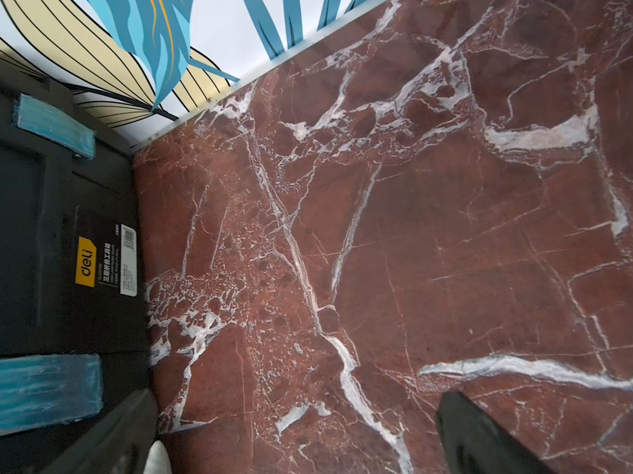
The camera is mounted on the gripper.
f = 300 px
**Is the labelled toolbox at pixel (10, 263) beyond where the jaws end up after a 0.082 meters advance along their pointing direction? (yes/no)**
Yes

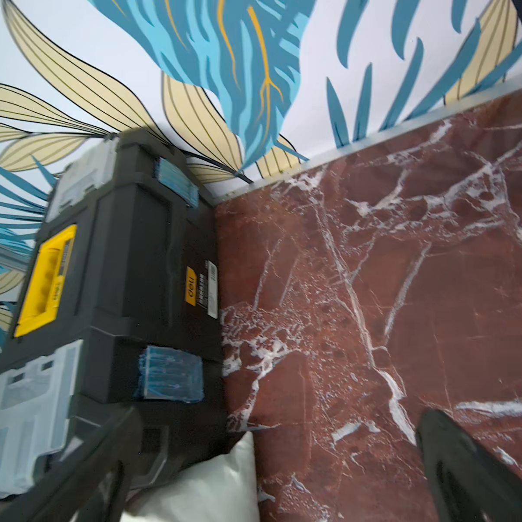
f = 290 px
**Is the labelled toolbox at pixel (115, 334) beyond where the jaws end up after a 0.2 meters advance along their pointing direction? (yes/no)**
No

